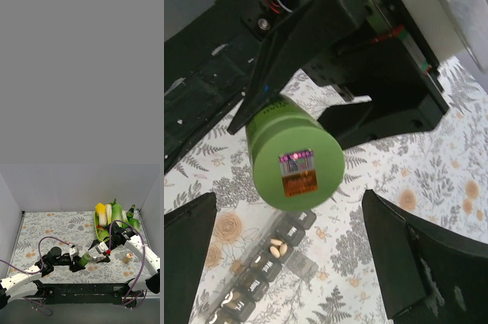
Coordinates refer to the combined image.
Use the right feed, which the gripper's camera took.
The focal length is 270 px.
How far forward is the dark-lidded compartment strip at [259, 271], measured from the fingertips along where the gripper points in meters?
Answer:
0.036 m
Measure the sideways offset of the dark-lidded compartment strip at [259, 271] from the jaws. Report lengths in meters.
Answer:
left 0.042 m
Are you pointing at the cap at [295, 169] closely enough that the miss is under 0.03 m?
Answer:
yes
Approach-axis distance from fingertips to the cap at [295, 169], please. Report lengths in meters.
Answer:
0.006 m
